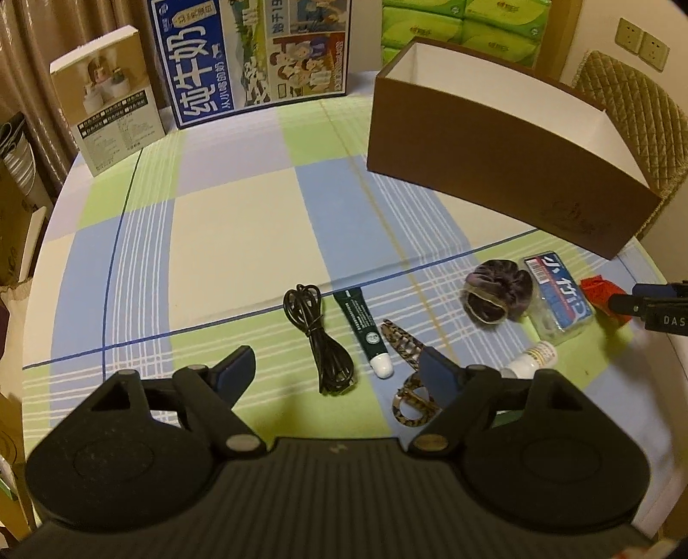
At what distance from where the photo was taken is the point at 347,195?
0.345 metres

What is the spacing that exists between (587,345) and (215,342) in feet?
1.145

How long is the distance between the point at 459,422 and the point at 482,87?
54.1 cm

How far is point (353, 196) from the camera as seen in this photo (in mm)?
344

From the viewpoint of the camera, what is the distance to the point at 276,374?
233 millimetres

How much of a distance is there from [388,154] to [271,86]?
0.244m

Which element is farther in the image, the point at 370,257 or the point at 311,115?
the point at 311,115

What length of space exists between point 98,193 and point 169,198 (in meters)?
0.134

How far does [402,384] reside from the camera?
0.231m

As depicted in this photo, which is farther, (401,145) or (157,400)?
(401,145)

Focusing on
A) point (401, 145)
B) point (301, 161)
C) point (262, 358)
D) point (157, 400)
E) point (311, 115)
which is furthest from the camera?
point (311, 115)

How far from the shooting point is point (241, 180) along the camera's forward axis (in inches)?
14.05

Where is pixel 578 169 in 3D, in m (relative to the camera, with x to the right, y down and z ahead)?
(0.245, -0.106, 0.246)

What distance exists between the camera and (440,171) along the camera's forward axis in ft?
1.084

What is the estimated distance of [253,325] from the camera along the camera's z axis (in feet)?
0.839

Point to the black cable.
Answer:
(320,340)

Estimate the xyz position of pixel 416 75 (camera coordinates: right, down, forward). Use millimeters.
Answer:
(134, -337, 458)

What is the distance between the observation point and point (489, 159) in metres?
0.291
